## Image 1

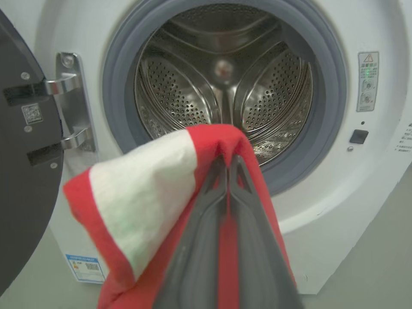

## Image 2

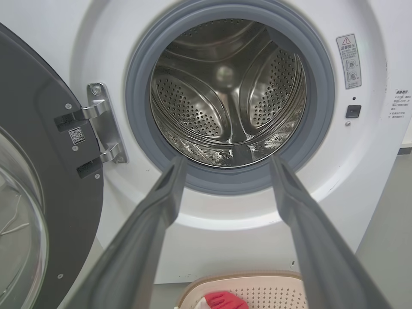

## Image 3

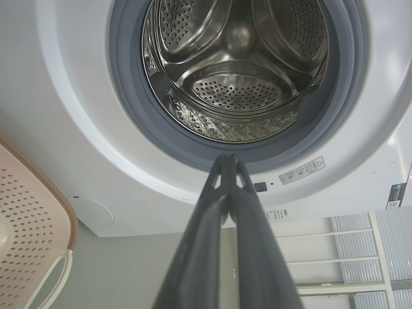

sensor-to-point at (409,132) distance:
26.1 centimetres
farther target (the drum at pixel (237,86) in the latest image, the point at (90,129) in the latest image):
the drum at pixel (237,86) in the latest image
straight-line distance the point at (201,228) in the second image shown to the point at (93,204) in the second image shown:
21.2 centimetres
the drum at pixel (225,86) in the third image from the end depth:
65.6 centimetres
